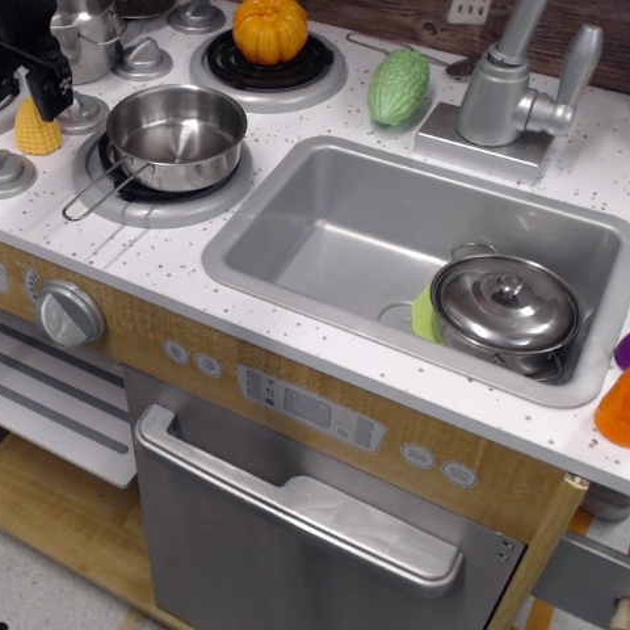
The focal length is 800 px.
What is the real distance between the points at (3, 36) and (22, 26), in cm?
1.5
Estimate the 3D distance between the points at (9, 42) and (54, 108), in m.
0.06
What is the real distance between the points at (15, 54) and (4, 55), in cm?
4.3
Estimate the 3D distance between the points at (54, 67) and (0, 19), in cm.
4.3
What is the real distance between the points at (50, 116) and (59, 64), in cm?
5.7
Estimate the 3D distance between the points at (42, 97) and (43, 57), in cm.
3.2
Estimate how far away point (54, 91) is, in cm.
54.9
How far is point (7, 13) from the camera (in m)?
0.51
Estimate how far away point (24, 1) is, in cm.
51.4
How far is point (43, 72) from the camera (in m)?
0.53
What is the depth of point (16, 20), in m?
0.52
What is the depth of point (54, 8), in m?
0.54
